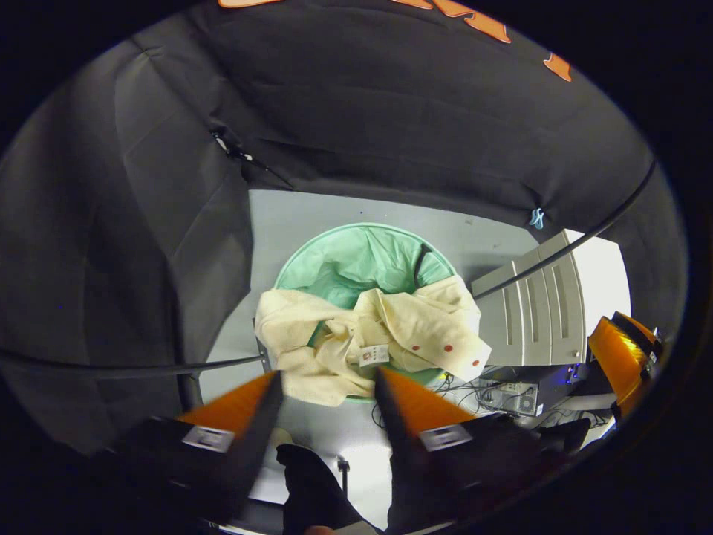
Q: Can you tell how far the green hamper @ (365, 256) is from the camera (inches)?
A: It's 24.2 in away.
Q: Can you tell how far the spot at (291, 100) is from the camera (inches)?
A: It's 22.9 in away.
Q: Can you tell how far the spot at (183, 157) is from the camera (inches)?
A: It's 22.0 in away.
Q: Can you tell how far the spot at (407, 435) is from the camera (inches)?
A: It's 2.8 in away.
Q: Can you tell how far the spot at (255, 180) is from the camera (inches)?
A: It's 38.9 in away.
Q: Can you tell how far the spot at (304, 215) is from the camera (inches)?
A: It's 41.9 in away.
